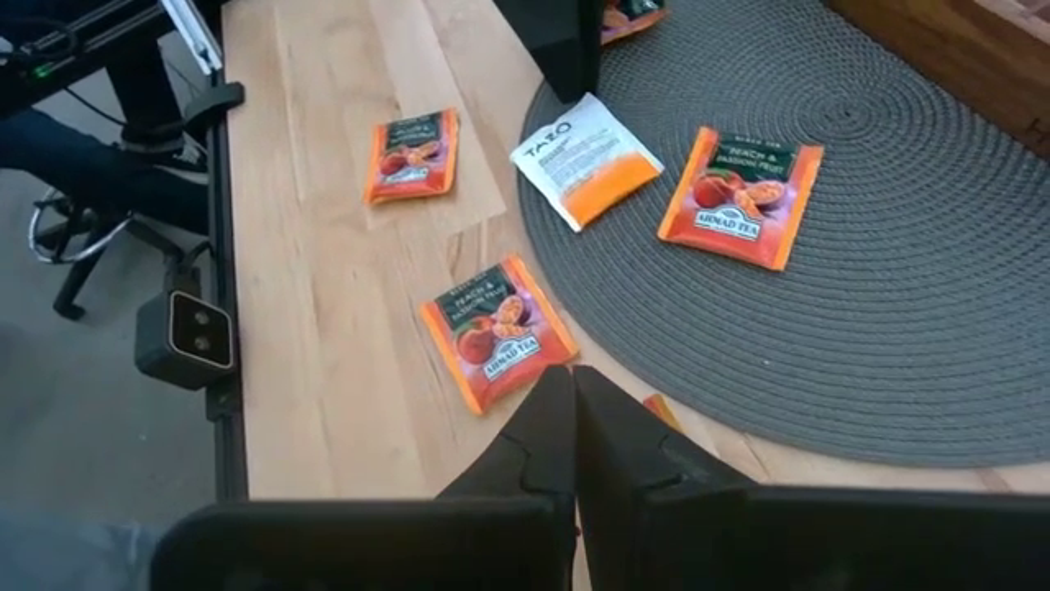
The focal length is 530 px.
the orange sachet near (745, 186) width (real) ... 2.5 in
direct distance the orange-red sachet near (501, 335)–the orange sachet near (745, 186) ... 6.1 in
